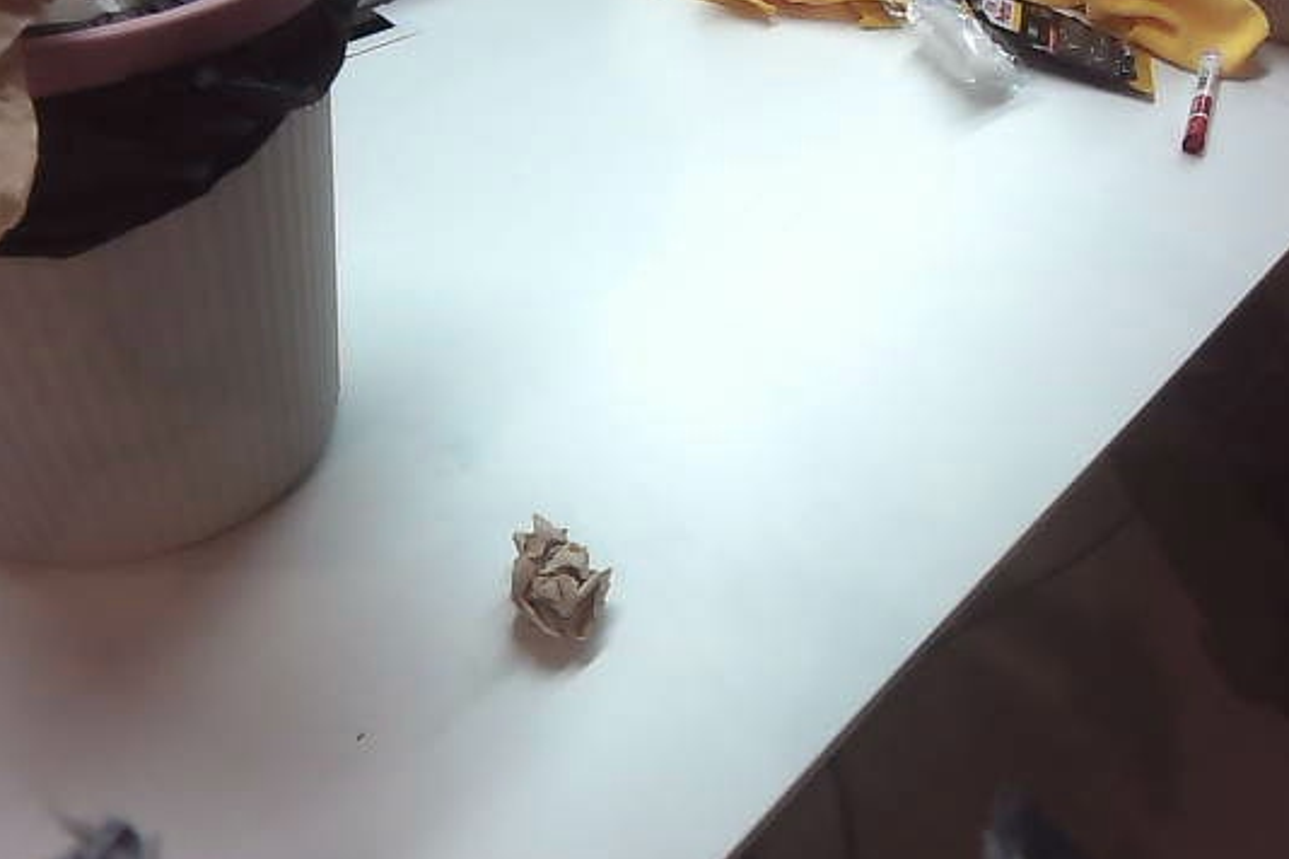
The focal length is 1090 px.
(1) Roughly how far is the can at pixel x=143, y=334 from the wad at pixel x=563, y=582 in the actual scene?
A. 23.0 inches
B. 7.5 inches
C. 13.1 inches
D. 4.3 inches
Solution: B.
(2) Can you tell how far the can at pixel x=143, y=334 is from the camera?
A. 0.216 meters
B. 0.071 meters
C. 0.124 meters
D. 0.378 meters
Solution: D.
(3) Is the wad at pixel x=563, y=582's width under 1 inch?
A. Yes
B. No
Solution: B.
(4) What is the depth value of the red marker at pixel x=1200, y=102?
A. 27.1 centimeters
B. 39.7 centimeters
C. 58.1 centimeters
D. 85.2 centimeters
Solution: D.
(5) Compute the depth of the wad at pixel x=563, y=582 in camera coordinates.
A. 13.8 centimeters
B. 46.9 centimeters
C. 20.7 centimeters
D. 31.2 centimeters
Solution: B.
